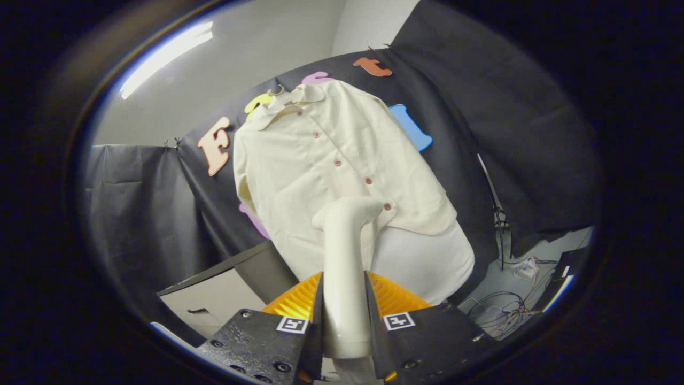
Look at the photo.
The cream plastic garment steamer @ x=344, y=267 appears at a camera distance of 12 cm.
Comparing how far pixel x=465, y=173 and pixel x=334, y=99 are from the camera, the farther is pixel x=465, y=173.
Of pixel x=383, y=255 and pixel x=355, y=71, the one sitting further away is pixel x=355, y=71.
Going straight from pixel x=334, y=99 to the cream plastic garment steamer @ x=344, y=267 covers 49 cm.
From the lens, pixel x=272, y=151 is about 39 cm away.
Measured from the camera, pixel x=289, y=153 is 39 cm away.
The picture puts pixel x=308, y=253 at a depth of 35 cm.
